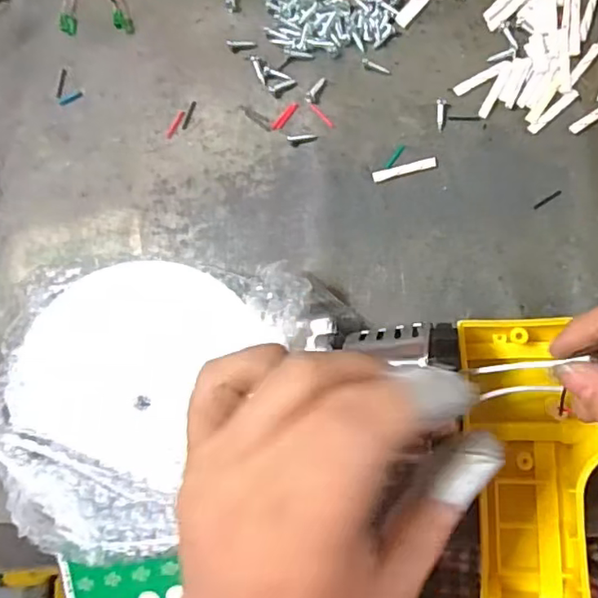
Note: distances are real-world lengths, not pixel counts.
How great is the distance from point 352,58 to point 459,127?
63 mm

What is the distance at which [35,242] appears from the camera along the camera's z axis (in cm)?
30.1

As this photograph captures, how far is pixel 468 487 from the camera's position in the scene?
0.553 feet

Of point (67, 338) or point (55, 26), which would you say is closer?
point (67, 338)

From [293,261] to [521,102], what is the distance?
0.131m

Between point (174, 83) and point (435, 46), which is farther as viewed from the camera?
point (174, 83)

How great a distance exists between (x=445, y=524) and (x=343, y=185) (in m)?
0.160

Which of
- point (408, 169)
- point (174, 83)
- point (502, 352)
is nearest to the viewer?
point (502, 352)

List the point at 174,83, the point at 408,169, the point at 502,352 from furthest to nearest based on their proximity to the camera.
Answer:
the point at 174,83
the point at 408,169
the point at 502,352

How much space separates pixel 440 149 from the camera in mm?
262

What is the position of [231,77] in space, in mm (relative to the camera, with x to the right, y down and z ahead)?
(-30, -110, 288)

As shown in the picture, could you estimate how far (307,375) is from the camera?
0.166 metres

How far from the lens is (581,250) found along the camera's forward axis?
0.806 feet

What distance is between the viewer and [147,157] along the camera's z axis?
29.5 cm

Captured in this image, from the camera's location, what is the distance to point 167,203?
0.289m

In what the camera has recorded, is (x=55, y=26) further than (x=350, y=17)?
Yes

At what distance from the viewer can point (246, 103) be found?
28.6cm

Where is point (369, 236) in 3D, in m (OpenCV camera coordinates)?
(0.035, -0.030, 0.268)

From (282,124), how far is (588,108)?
0.147 metres

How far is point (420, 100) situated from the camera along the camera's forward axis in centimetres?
26.7

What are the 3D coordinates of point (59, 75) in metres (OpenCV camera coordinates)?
(-0.115, -0.113, 0.308)

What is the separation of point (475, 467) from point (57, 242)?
0.732ft

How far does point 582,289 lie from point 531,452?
0.251 ft
